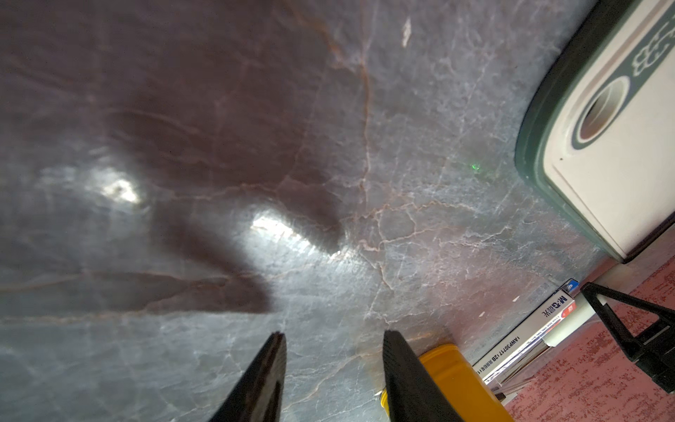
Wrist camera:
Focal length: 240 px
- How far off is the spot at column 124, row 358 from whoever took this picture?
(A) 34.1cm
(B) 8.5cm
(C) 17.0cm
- B
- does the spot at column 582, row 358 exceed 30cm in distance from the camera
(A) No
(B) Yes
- B
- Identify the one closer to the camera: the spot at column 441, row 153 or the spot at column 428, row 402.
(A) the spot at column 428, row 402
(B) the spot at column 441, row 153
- A
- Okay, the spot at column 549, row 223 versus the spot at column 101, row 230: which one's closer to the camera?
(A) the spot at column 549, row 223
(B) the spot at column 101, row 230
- B
